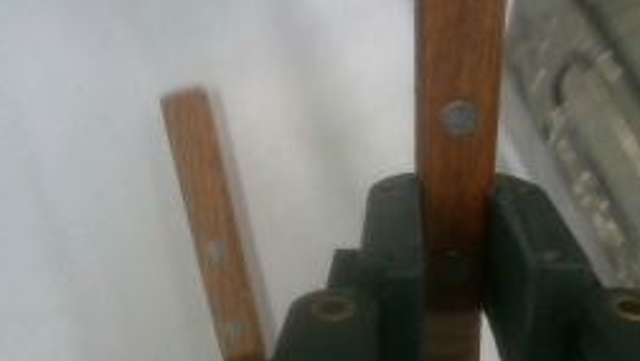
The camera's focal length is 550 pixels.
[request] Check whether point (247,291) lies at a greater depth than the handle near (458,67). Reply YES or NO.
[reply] YES.
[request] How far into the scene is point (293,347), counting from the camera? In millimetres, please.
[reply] 62 millimetres from the camera.
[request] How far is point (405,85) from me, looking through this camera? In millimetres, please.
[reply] 204 millimetres or so.
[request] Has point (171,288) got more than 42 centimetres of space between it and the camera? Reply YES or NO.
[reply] NO.
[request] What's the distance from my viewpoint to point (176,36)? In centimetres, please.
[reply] Looks like 22.3 centimetres.
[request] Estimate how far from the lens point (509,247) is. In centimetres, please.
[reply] It's about 7.5 centimetres away.
